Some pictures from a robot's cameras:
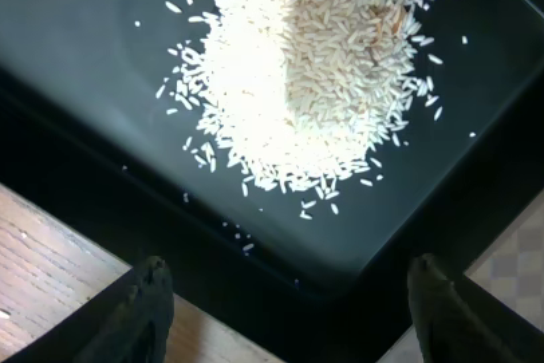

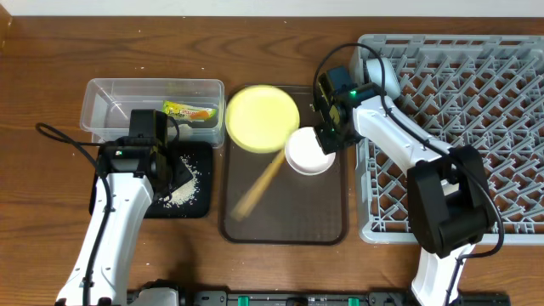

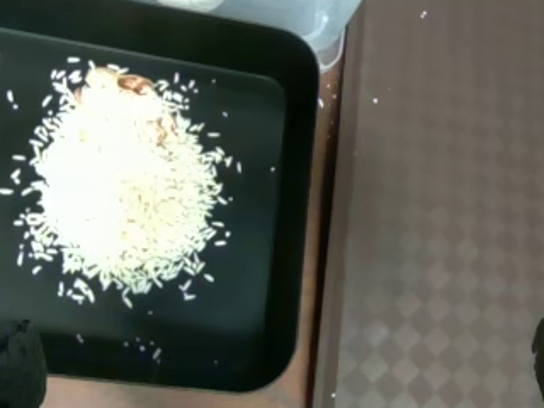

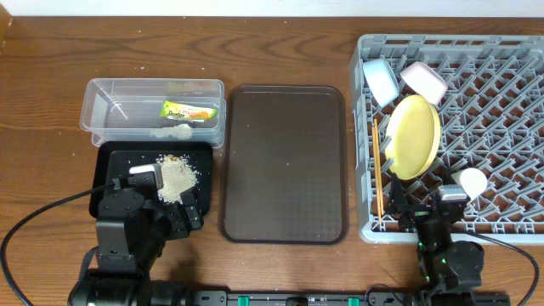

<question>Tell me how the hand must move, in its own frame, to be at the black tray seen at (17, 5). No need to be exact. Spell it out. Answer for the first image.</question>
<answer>four inches to the left / two inches up / four inches forward</answer>
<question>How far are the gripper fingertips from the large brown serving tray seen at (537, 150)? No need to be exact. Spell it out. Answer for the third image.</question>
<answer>twelve inches</answer>
